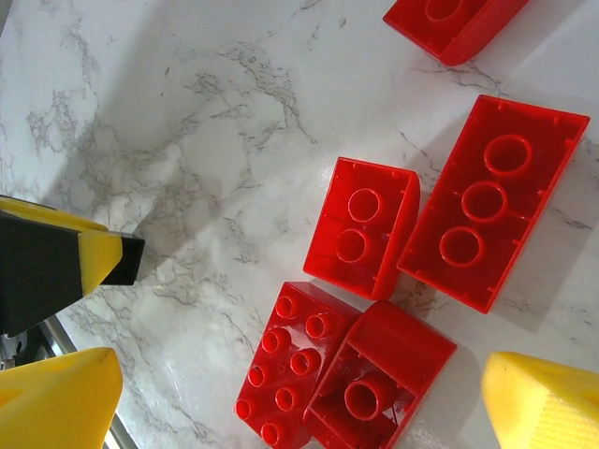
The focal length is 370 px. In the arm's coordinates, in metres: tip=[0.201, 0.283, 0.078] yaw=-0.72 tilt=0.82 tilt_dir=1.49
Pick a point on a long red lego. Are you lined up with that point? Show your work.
Long red lego: at (309, 325)
Spot straight below the gripper: (367, 351)
Error right in the image ≈ -0.024 m
Error up in the image ≈ 0.007 m
Image right, in the arm's axes = (cos(yaw), sin(yaw)) = (cos(-0.72), sin(-0.72)) = (0.752, -0.659)
Image up, in the arm's axes = (-sin(yaw), cos(yaw)) = (0.659, 0.752)
Move = error right × image right + error up × image up = -0.024 × (0.752, -0.659) + 0.007 × (0.659, 0.752) = (-0.013, 0.021) m
Goal = tip + move = (0.201, 0.283) + (-0.013, 0.021) = (0.188, 0.304) m
Distance to move = √((-0.013)² + 0.021²) = 0.025 m
Lined up (within 0.02 m)? 0.025 ≥ 0.02, so no
